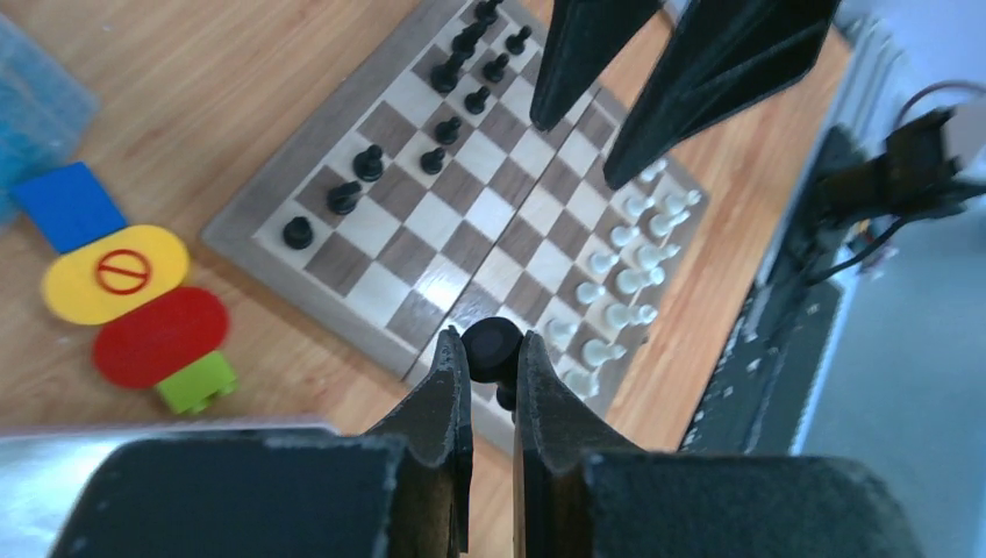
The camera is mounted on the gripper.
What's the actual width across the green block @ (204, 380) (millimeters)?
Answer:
23 mm
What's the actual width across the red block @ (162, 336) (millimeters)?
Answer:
38 mm
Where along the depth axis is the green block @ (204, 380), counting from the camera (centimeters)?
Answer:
26 cm
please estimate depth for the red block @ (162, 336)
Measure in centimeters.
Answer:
26 cm
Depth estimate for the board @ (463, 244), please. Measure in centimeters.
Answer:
34 cm
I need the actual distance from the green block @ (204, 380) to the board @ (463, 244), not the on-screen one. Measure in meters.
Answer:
0.17 m
